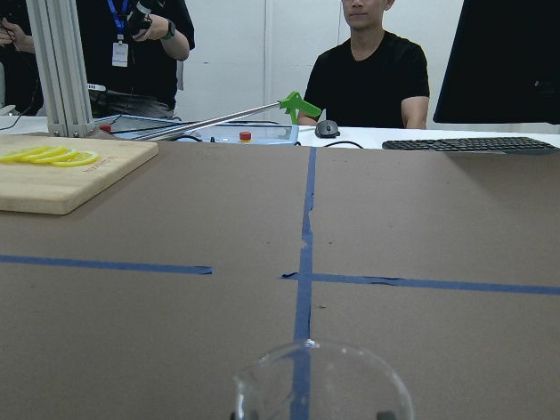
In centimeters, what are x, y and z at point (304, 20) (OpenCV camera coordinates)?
(14.1, -107.6, 232.8)

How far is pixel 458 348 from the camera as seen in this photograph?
0.247 m

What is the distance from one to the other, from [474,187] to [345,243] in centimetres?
24.3

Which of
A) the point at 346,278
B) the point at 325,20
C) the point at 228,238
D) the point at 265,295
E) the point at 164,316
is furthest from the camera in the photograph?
the point at 325,20

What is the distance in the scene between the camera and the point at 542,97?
0.732 m

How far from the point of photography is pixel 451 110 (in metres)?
0.703

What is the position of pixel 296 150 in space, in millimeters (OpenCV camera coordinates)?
(27, -94, 656)

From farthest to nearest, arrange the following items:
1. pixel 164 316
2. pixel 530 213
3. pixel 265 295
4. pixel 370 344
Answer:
pixel 530 213
pixel 265 295
pixel 164 316
pixel 370 344

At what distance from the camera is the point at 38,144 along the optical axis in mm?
585

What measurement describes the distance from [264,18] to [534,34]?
6.295 ft

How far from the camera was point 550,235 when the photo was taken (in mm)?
393

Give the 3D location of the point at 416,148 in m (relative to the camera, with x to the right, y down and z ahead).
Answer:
(0.341, -0.155, 1.031)

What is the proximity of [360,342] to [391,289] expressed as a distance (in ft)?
0.217

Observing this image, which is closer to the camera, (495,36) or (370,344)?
(370,344)

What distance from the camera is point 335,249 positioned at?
0.357 metres

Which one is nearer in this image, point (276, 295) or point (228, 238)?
point (276, 295)

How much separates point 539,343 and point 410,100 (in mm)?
1427

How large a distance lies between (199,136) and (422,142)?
0.583m

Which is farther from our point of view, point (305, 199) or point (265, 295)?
point (305, 199)

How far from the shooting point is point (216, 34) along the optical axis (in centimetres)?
239.4

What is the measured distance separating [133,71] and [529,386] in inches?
65.71

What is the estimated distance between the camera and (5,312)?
26.7cm

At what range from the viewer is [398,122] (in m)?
1.603
